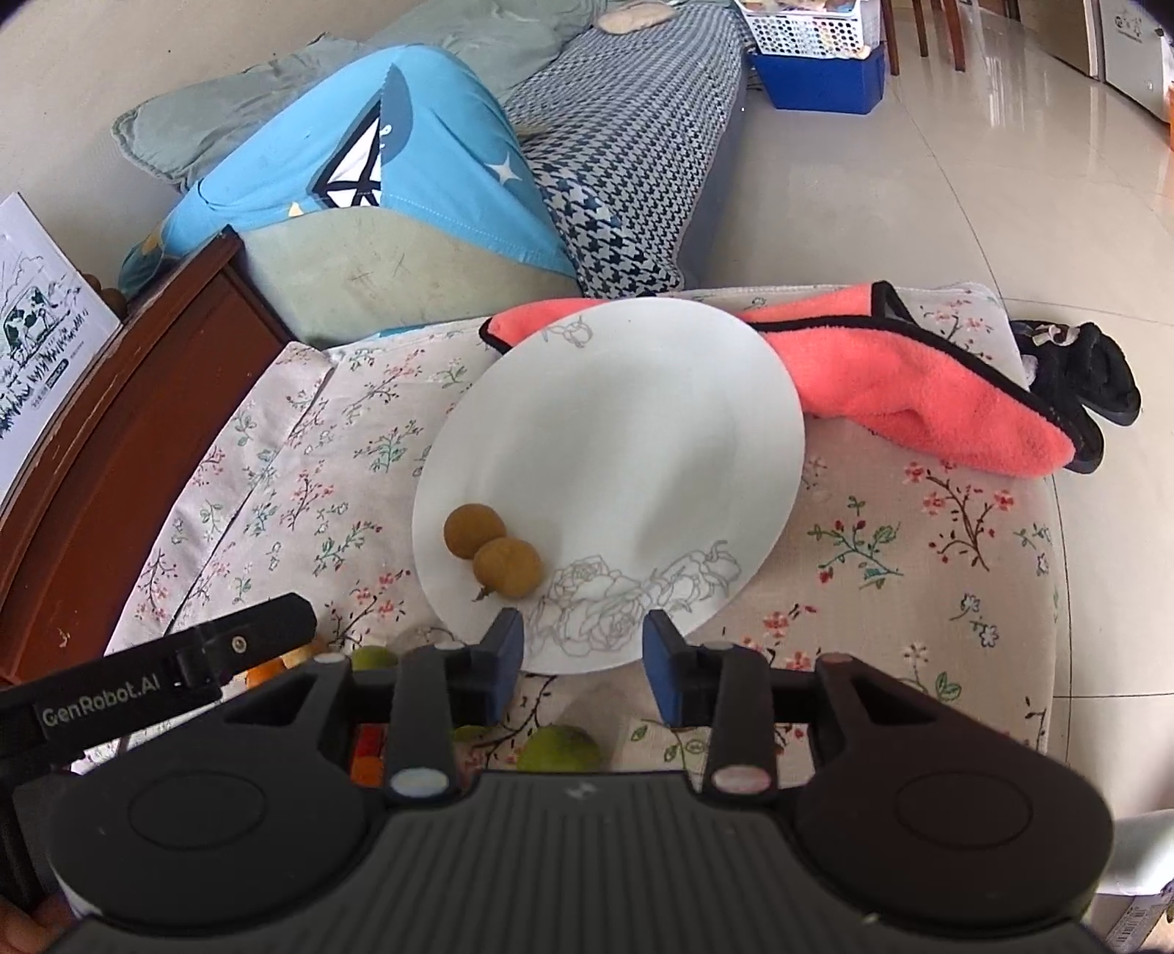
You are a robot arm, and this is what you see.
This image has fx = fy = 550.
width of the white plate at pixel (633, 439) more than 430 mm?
no
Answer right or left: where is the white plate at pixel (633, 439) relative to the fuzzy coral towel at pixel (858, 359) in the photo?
left
